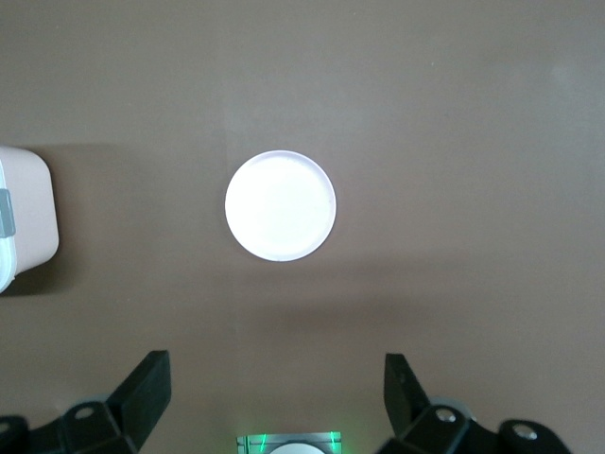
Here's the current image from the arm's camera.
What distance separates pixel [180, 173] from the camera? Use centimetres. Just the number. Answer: 62.6
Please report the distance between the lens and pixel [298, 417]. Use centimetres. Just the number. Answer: 68.0
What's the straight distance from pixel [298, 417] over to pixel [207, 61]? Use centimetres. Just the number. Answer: 65.1
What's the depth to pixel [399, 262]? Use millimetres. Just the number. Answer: 640
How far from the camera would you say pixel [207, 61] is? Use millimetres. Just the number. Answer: 601
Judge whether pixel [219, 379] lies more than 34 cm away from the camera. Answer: Yes
